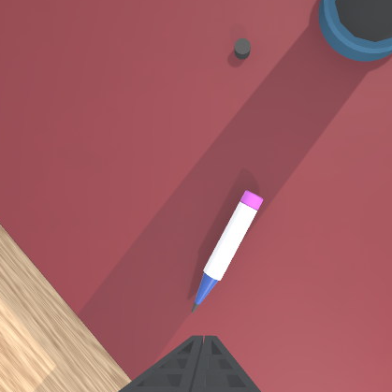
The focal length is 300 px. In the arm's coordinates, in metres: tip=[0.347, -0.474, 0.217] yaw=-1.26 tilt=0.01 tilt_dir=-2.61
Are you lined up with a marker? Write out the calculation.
Marker: at (227, 244)
Going straight down, the gripper lands at: (219, 255)
Error right in the picture ≈ 0.008 m
Error up in the picture ≈ 0.010 m
Picture right, in the arm's axes = (cos(yaw), sin(yaw)) = (cos(-1.26), sin(-1.26)) = (0.306, -0.952)
Picture up, in the arm's axes = (-sin(yaw), cos(yaw)) = (0.952, 0.306)
Move = error right * picture right + error up * picture up = 0.008 * (0.306, -0.952) + 0.010 * (0.952, 0.306) = (0.012, -0.005) m
Target = tip + move = (0.347, -0.474) + (0.012, -0.005) = (0.359, -0.479) m
Length of the move = sqrt(0.012^2 + (-0.005)^2) = 0.013 m
Lined up (within 0.02 m)? 0.013 < 0.02, so yes
